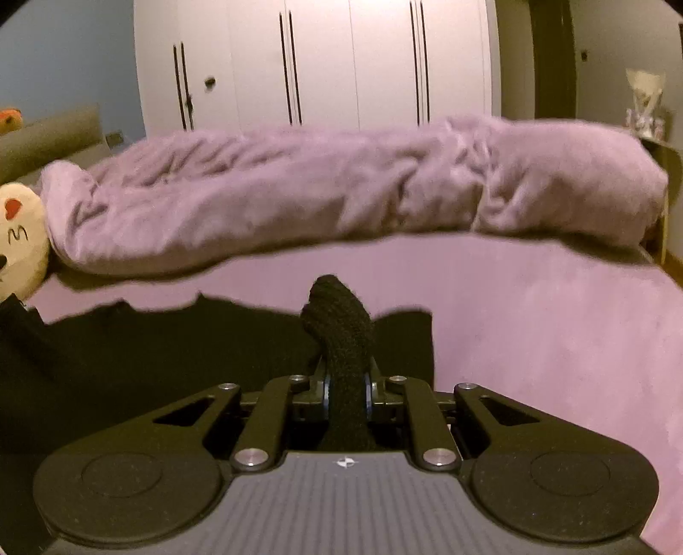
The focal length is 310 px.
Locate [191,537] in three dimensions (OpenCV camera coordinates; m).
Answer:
(-0.024, 0.038, 0.033)

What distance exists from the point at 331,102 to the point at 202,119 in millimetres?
902

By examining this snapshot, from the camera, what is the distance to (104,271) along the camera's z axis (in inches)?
16.86

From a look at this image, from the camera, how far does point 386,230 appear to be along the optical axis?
460 millimetres

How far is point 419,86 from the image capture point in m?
1.569

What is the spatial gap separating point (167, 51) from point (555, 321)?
256.9 centimetres

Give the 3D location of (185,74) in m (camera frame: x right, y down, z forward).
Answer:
(-1.098, -1.475, 1.618)

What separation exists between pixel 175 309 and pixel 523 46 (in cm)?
391.3

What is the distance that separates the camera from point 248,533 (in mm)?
37

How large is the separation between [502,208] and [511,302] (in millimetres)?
187

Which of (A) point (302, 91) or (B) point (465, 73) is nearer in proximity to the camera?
(B) point (465, 73)

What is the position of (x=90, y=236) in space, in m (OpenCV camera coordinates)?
(-0.445, -0.092, 0.418)

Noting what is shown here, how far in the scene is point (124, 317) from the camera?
32.6cm

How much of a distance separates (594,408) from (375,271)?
27.9 centimetres

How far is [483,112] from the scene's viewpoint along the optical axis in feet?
5.216

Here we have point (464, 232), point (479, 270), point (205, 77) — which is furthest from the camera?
point (205, 77)

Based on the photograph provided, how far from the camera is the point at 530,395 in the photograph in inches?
7.76

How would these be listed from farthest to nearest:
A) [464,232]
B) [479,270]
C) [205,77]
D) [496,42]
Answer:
[205,77] > [496,42] > [464,232] > [479,270]

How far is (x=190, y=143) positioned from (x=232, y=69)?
1361 millimetres

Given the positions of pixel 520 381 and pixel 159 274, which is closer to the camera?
pixel 520 381

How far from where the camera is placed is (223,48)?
1.520 metres

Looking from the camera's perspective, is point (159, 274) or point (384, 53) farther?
point (384, 53)

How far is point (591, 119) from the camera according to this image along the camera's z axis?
170.3cm
